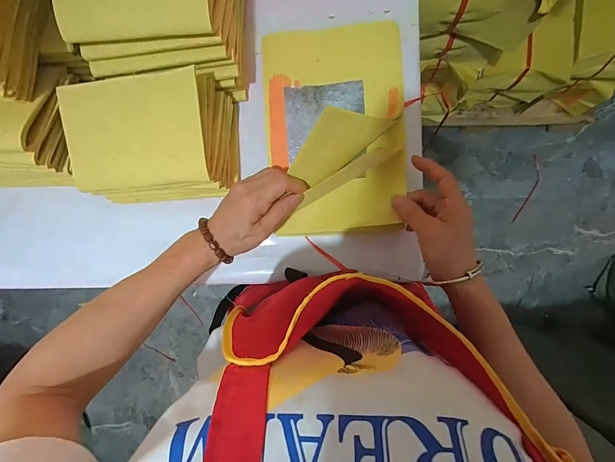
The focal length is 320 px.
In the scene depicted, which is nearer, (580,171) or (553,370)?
(553,370)

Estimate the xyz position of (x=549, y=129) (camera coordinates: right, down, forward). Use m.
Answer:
(0.946, -0.395, 1.236)

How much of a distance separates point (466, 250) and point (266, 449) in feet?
0.801

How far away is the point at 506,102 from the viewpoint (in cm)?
113.9

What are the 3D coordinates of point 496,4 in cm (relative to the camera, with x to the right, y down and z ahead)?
(35.7, -42.9, 59.9)

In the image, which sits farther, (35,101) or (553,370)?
(553,370)

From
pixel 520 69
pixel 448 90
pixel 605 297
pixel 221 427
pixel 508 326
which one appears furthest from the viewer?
pixel 605 297

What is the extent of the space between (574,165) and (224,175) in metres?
1.510

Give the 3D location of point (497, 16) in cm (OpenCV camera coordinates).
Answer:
(36.9, -41.8, 61.5)

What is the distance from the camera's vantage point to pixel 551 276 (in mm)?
1286

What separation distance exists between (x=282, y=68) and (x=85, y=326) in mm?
335

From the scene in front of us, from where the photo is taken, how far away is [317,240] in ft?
1.350

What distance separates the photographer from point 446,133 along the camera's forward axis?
1260 mm

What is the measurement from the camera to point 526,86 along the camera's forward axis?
2.962 feet

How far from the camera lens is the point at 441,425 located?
142 millimetres

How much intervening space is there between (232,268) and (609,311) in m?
1.542

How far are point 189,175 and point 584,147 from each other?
157.2 cm

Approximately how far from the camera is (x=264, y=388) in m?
0.161

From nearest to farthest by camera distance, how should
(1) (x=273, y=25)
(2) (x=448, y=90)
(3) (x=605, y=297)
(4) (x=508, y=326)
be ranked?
1. (4) (x=508, y=326)
2. (1) (x=273, y=25)
3. (2) (x=448, y=90)
4. (3) (x=605, y=297)

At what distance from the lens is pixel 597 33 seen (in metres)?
0.892

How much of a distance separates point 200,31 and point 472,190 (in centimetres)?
125.4

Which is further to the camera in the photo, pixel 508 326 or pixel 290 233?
pixel 290 233

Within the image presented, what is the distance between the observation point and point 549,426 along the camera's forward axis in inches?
10.54
